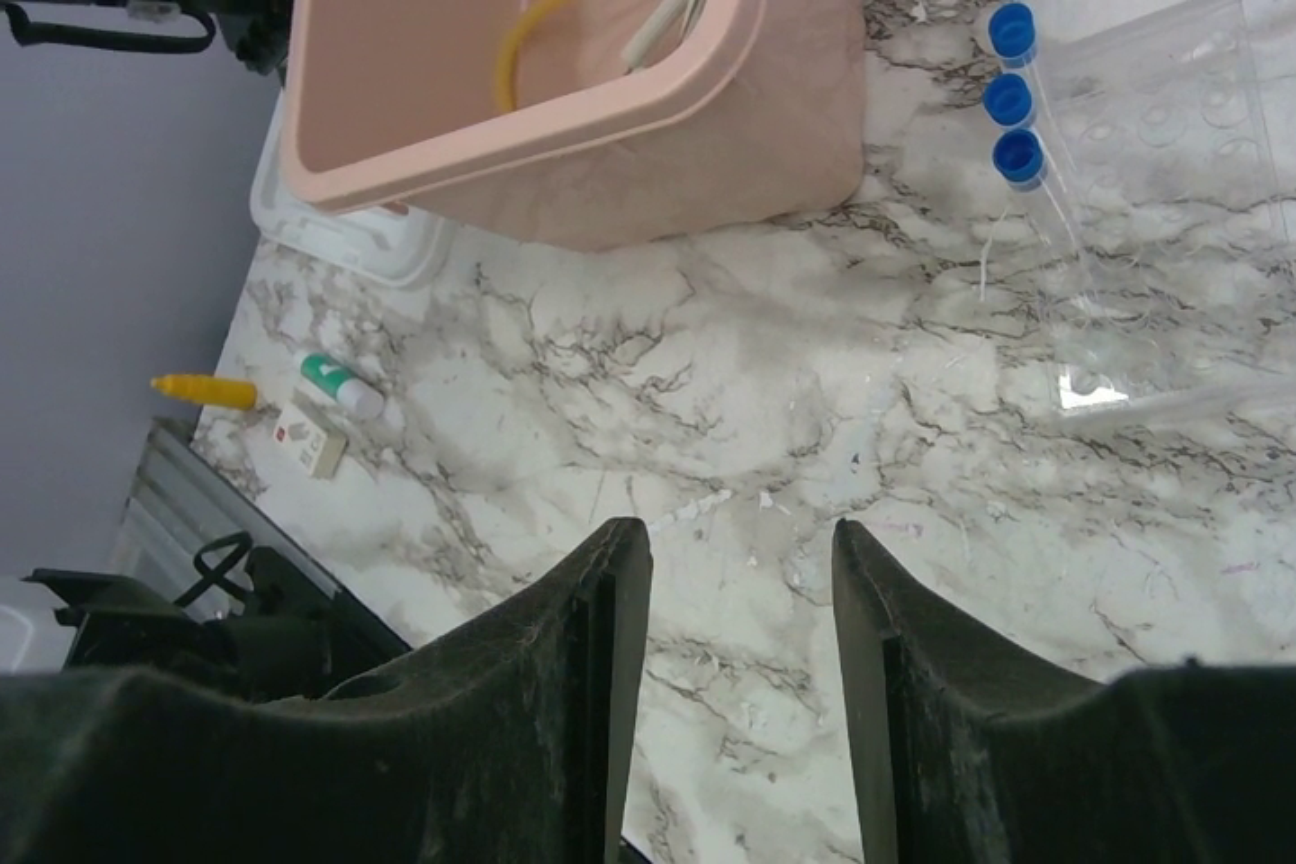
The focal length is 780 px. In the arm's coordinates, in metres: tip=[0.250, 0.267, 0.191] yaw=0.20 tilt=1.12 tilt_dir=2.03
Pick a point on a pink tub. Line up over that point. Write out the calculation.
Pink tub: at (706, 143)
Spot straight below the gripper: (975, 555)
Gap right in the picture: about -0.050 m
Gap up in the picture: about 0.131 m
Picture right, in the arm's axes = (cos(yaw), sin(yaw)) = (cos(0.20), sin(0.20)) = (0.980, 0.199)
Picture up, in the arm's axes = (-sin(yaw), cos(yaw)) = (-0.199, 0.980)
Move = gap right * picture right + gap up * picture up = -0.050 * (0.980, 0.199) + 0.131 * (-0.199, 0.980) = (-0.075, 0.118) m
New position = tip + move = (0.250, 0.267) + (-0.075, 0.118) = (0.175, 0.385) m
Length of the move = sqrt((-0.075)^2 + 0.118^2) = 0.140 m
Lined up already (within 0.02 m)? 0.140 >= 0.02, so no
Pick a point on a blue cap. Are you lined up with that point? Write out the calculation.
Blue cap: at (1007, 94)
Spot straight below the gripper: (975, 555)
Gap right in the picture: about 0.041 m
Gap up in the picture: about 0.128 m
Picture right, in the arm's axes = (cos(yaw), sin(yaw)) = (cos(0.20), sin(0.20)) = (0.980, 0.199)
Picture up, in the arm's axes = (-sin(yaw), cos(yaw)) = (-0.199, 0.980)
Move = gap right * picture right + gap up * picture up = 0.041 * (0.980, 0.199) + 0.128 * (-0.199, 0.980) = (0.015, 0.134) m
New position = tip + move = (0.250, 0.267) + (0.015, 0.134) = (0.265, 0.401) m
Length of the move = sqrt(0.015^2 + 0.134^2) = 0.135 m
Lined up (within 0.02 m)? 0.135 >= 0.02, so no
